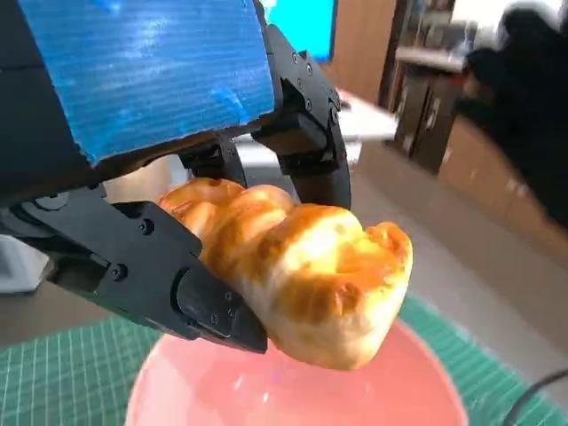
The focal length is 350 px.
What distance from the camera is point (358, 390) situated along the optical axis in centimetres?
27.7

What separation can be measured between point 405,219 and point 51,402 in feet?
6.649

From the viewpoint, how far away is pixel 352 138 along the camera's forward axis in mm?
1125

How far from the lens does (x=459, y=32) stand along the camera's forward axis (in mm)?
2558

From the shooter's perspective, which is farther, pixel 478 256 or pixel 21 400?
pixel 478 256

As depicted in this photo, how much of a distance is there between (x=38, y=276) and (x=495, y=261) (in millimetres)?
2147

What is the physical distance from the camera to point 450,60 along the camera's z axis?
252.2 cm

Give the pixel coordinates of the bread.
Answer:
(311, 284)

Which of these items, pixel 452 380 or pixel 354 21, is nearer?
pixel 452 380

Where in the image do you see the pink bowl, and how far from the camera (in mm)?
(426,400), 228 mm

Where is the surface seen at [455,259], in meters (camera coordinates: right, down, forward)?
(0.868, 0.223, 1.740)

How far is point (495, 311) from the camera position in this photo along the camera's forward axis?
56.09 inches

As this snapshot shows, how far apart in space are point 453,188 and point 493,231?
0.499 metres

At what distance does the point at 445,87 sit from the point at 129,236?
2925mm

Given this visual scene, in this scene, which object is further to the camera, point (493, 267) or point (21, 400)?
point (493, 267)

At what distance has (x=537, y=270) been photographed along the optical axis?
170.4 centimetres

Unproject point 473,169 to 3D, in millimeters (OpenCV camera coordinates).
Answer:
(1268, -308, 2301)

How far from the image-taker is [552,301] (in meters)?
1.505

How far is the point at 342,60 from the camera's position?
3136 millimetres
